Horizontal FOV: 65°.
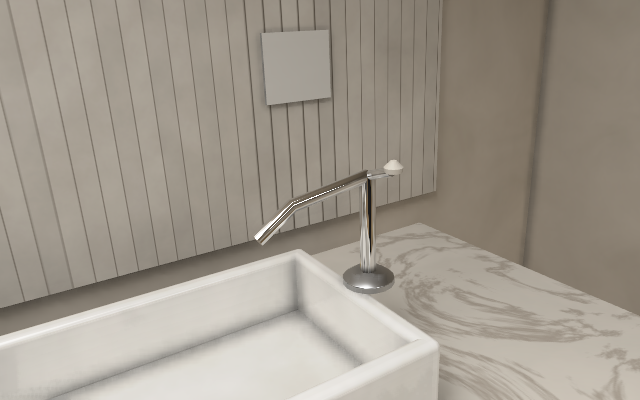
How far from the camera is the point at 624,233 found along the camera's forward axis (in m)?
1.80

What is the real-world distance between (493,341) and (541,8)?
4.685 feet

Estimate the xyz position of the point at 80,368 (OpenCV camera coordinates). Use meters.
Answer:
(-0.387, 0.272, 0.812)

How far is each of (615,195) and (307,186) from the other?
1.14 m

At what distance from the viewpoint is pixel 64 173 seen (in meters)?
1.11

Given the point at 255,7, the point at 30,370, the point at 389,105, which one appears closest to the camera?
the point at 30,370

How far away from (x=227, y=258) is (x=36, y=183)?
52.4 cm

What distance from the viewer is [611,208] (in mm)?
1819

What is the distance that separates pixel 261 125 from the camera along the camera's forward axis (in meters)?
1.33

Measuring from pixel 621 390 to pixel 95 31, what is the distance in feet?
3.90

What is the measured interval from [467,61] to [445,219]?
1.859ft

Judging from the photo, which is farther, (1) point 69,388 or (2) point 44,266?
(2) point 44,266

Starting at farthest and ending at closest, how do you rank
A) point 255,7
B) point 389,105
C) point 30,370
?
point 389,105, point 255,7, point 30,370

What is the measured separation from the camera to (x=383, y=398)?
0.66 meters

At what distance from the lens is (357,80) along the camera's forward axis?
4.792ft

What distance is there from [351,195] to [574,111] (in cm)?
95.2

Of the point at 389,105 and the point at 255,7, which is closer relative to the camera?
the point at 255,7

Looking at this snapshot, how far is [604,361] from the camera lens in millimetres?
849

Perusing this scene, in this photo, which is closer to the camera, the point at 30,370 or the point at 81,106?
the point at 30,370

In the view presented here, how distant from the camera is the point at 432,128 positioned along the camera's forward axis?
166.9 centimetres

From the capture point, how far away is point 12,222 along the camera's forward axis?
3.550 ft

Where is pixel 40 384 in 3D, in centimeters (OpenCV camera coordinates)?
(-43.7, 28.8, 78.4)

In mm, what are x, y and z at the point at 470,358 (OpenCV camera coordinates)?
(261, 275, 871)
